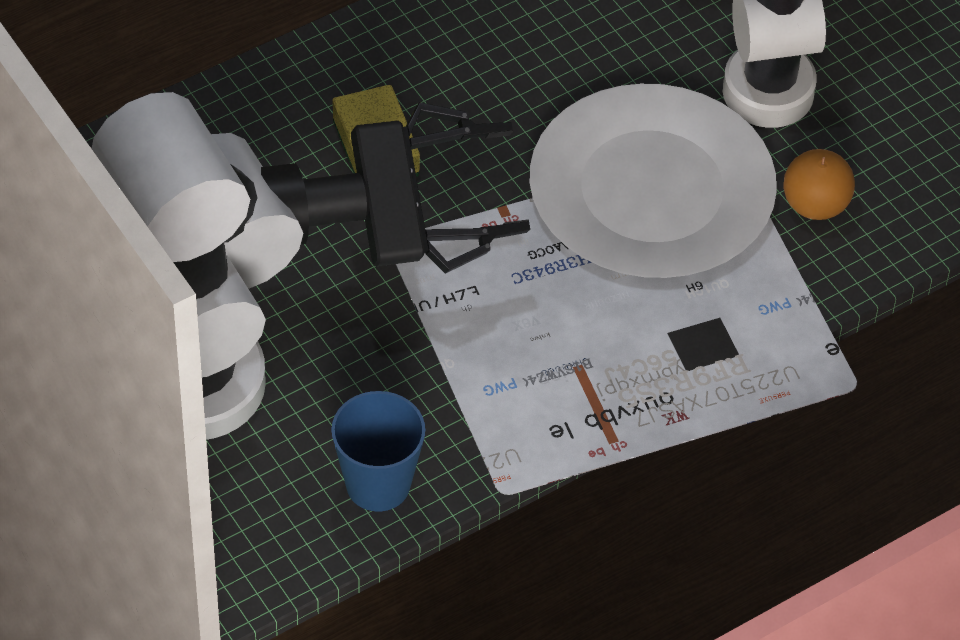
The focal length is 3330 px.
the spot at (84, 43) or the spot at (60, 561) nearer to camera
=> The spot at (60, 561).
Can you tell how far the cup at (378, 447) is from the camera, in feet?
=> 10.5 feet.
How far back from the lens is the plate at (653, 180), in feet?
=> 11.2 feet.
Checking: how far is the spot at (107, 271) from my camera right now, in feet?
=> 9.0 feet.
